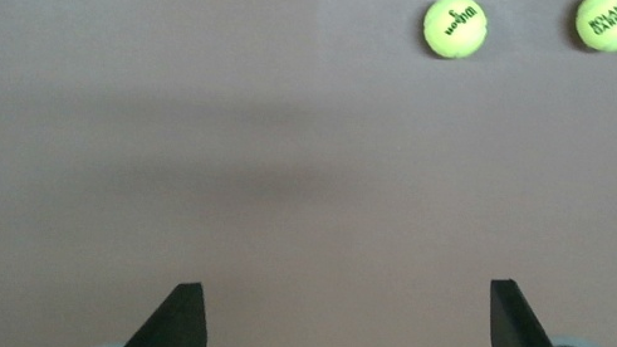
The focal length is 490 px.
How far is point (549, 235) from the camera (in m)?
0.60
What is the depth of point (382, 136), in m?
0.58
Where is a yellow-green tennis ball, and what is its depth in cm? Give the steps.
Pixel: (456, 23)
Opposite edges: (424, 26), (486, 26)
Span in the image = 486 - 424 = 62 px
Real span ≈ 6.9 cm
Distance from the camera = focal length · real span / span in the image = 490 · 6.9 / 62 = 54.5 cm
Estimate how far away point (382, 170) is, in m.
0.59
